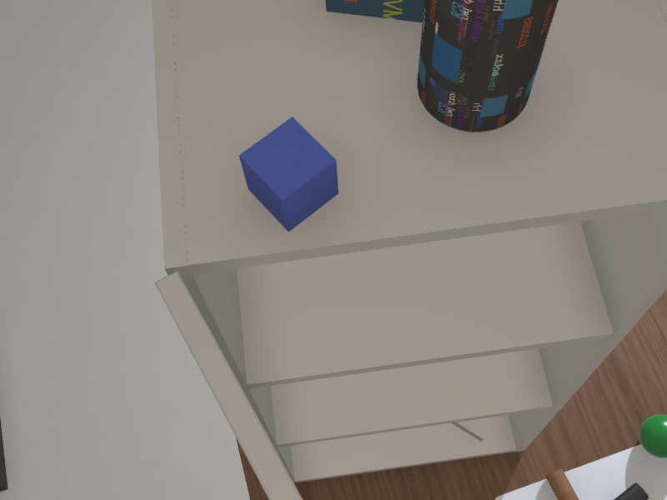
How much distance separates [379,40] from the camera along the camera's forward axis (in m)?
0.503

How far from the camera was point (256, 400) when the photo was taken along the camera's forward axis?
72.0 centimetres

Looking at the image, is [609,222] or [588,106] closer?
[588,106]

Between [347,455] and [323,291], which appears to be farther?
[347,455]

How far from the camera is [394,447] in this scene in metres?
1.110

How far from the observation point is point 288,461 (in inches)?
40.66

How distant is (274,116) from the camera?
482 mm

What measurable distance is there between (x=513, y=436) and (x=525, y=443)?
44mm

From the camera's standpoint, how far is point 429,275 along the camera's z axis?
0.695 m

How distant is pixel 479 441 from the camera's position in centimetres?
110.9

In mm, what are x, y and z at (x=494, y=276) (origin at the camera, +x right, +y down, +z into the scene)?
(137, 22, 692)

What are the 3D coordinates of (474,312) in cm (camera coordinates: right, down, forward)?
(11.8, 5.2, 67.9)

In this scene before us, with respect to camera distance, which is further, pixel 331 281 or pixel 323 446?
pixel 323 446

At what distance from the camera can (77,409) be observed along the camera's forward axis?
5.849 feet

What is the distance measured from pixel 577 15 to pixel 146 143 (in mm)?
1688

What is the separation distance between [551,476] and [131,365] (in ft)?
3.450

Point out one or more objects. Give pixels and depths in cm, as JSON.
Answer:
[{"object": "block", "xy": [290, 173], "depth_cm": 42.3}]

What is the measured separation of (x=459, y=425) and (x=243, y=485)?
0.734 m
